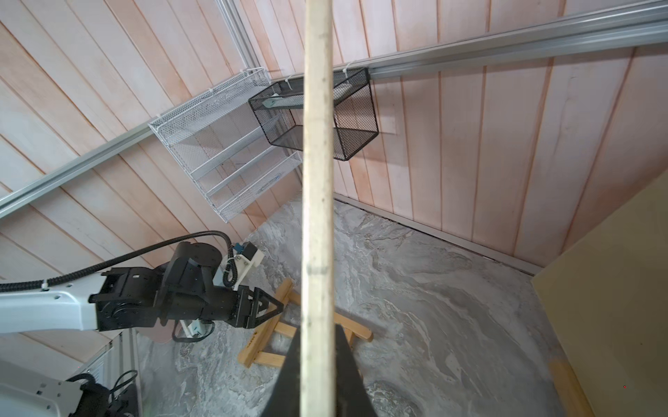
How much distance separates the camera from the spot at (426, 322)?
approximately 44 cm
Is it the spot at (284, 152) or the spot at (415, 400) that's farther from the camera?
the spot at (284, 152)
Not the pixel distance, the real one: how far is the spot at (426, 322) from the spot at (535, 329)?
approximately 16 cm
